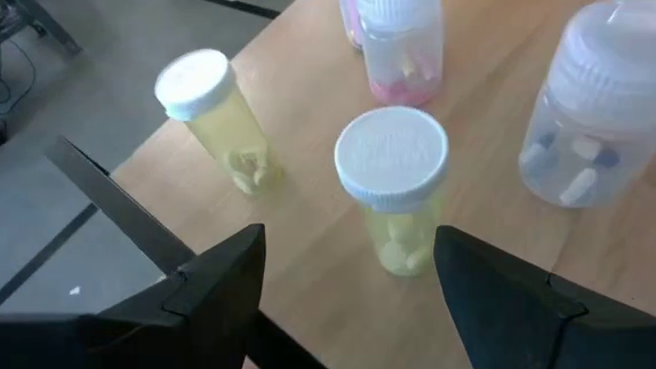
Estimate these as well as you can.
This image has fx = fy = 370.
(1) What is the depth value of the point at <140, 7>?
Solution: 99.6 in
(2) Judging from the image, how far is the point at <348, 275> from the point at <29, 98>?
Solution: 112.3 in
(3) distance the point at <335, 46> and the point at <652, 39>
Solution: 5.8 in
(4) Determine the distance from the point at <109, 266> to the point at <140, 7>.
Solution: 77.0 in
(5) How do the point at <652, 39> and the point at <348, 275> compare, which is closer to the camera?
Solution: The point at <652, 39>
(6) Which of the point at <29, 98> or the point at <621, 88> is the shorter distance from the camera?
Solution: The point at <621, 88>
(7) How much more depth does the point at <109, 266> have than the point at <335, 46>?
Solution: 48.6 in
